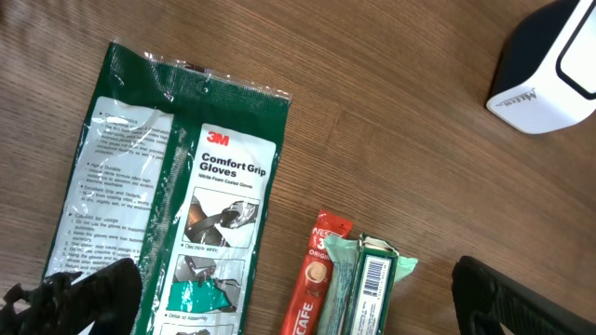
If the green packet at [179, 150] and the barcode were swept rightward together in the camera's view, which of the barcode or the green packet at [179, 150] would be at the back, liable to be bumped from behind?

The green packet.

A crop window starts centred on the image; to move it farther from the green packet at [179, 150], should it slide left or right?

Right.

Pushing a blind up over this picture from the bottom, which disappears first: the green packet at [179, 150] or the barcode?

The barcode.

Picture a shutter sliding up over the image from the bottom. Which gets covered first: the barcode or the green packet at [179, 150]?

The barcode.

